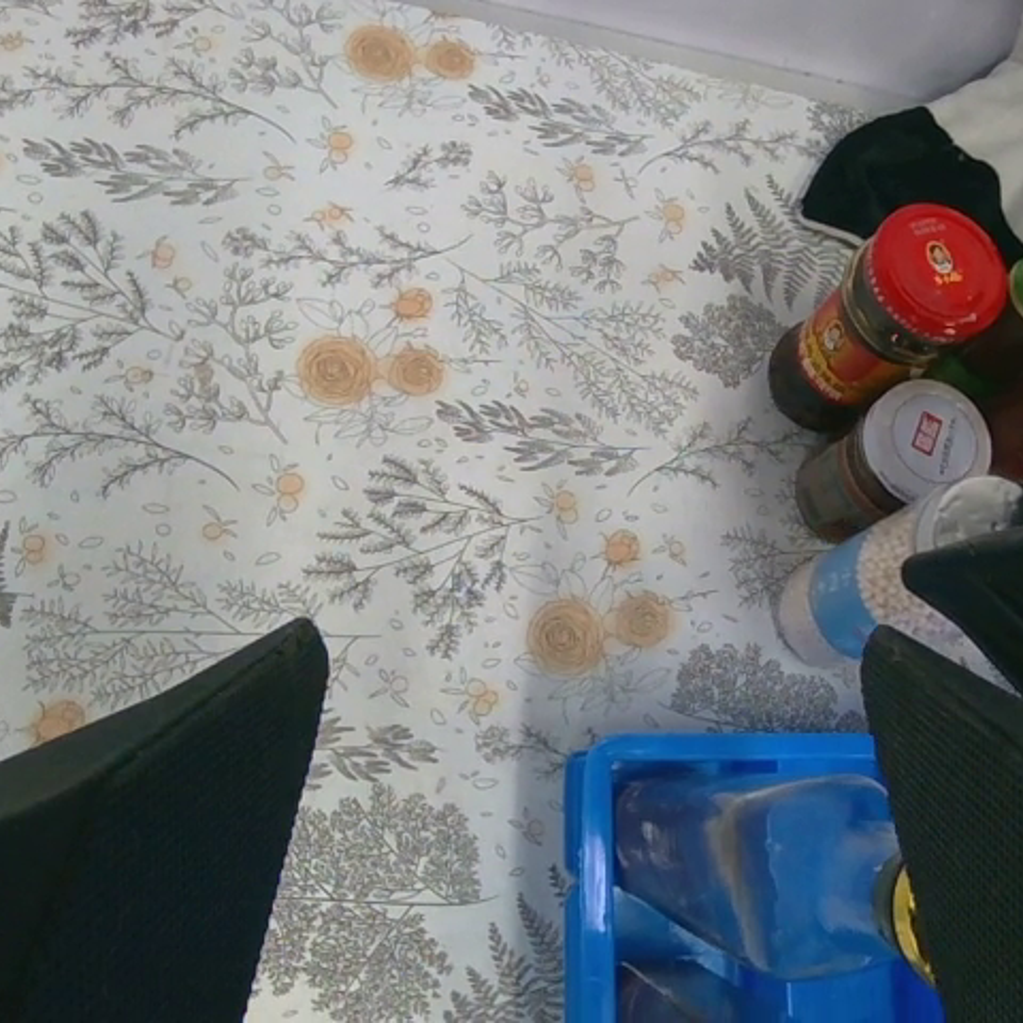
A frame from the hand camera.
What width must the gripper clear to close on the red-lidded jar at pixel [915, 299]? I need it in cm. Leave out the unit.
6.1
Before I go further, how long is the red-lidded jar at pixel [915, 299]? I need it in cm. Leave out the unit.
13.7
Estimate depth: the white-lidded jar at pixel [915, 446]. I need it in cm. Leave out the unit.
42.6
